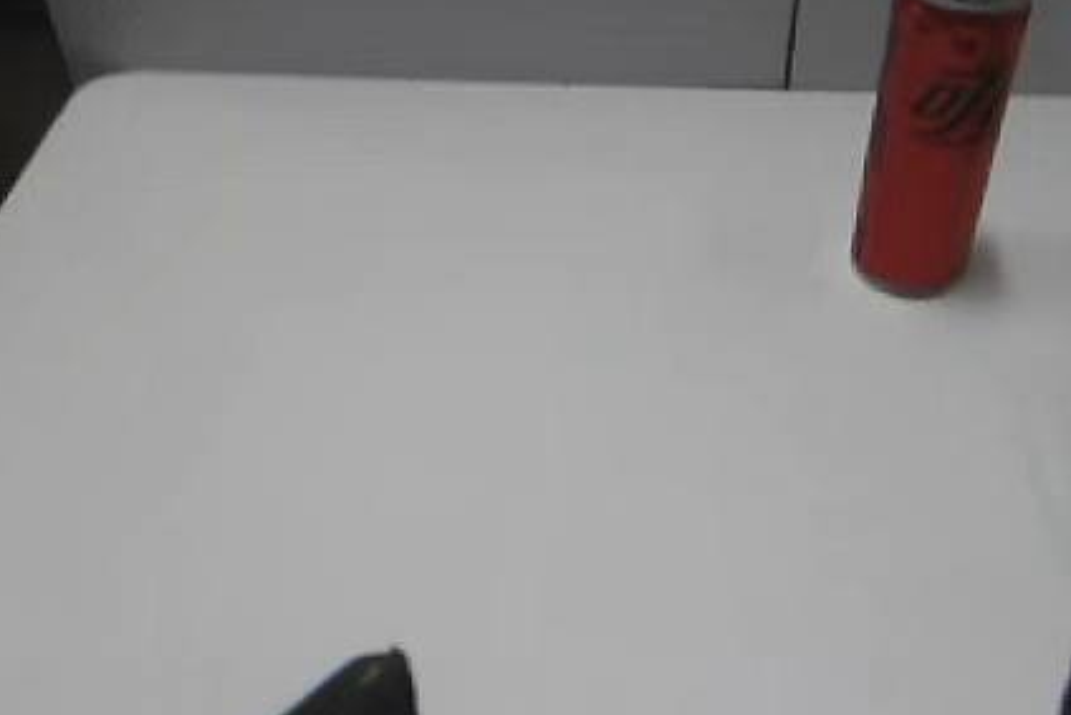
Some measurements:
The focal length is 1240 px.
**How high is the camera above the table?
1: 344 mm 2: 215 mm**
1: 344 mm

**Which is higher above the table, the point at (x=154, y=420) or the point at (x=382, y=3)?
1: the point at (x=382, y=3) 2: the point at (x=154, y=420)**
1: the point at (x=382, y=3)

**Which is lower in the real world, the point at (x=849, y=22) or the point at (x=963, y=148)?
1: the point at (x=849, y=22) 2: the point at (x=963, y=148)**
1: the point at (x=849, y=22)

